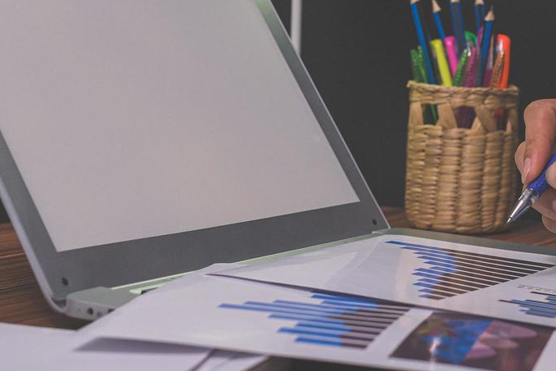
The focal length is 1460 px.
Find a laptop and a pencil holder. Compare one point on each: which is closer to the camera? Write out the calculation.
Laptop: pixel (136, 110), depth ≈ 78.4 cm
Pencil holder: pixel (461, 158), depth ≈ 93.5 cm
Comparison: 78.4 < 93.5
Closer to the camera: laptop
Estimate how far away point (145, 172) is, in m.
0.765
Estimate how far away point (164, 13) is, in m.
0.843
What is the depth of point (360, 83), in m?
1.192
